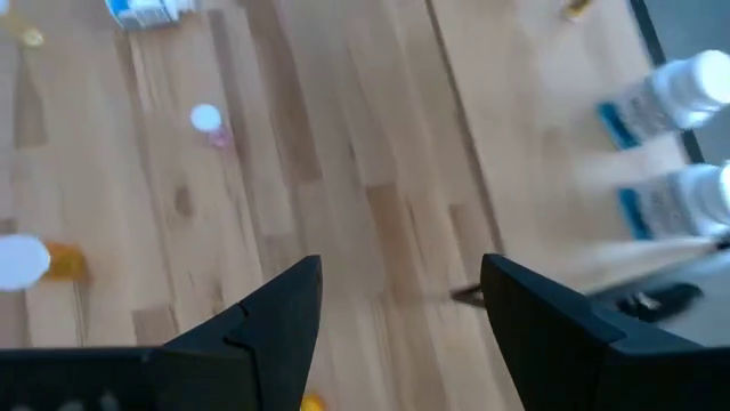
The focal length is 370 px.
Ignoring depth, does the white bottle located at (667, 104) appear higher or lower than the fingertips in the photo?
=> higher
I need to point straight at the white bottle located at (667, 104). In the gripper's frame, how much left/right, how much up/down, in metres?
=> right by 0.202 metres and up by 0.031 metres
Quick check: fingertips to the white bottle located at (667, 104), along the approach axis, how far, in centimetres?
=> 17.7 centimetres
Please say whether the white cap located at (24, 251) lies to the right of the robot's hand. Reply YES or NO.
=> NO
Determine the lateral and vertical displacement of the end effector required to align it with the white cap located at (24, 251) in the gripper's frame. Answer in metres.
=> left by 0.301 metres and down by 0.088 metres
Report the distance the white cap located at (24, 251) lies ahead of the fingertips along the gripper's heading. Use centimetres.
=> 17.5 centimetres
